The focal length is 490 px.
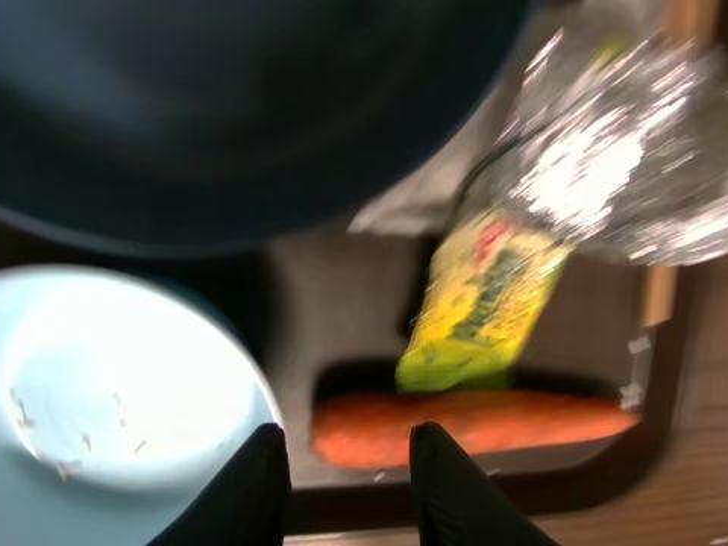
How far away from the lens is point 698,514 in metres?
0.247

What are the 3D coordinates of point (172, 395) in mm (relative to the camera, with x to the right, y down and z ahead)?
(-75, 48, 189)

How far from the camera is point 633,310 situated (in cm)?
21.5

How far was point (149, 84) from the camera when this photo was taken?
0.165 meters

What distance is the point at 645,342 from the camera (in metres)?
0.219

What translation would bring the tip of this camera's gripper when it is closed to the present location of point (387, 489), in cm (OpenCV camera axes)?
(1.4, 6.0, 11.9)

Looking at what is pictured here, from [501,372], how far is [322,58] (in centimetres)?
14.2

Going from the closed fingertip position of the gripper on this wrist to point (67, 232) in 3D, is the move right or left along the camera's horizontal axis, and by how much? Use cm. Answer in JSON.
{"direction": "left", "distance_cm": 7.8}

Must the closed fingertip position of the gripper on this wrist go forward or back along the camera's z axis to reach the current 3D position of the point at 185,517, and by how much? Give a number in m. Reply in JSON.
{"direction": "back", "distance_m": 0.036}

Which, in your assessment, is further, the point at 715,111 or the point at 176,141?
the point at 176,141

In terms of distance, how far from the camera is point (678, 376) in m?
0.217

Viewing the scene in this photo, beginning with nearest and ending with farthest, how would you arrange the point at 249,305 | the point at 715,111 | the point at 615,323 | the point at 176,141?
the point at 715,111 → the point at 176,141 → the point at 249,305 → the point at 615,323

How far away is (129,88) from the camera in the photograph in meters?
0.164

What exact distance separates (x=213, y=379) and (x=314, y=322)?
45 millimetres

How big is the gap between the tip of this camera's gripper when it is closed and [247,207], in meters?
0.085

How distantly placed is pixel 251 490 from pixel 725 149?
0.527 feet

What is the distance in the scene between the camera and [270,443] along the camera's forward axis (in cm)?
8.2

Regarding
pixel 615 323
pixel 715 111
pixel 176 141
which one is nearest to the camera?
pixel 715 111

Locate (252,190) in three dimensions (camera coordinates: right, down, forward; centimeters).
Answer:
(-3.7, -2.7, 16.0)

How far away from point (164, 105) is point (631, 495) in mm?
252

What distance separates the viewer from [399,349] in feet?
0.662

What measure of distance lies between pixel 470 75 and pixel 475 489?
0.391 feet

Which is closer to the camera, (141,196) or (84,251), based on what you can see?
(141,196)

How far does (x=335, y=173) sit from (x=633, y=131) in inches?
3.66

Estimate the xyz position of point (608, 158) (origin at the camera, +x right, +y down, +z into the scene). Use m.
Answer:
(0.077, -0.036, 0.158)

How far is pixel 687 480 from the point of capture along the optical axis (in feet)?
0.792

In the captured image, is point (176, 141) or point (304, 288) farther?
point (304, 288)
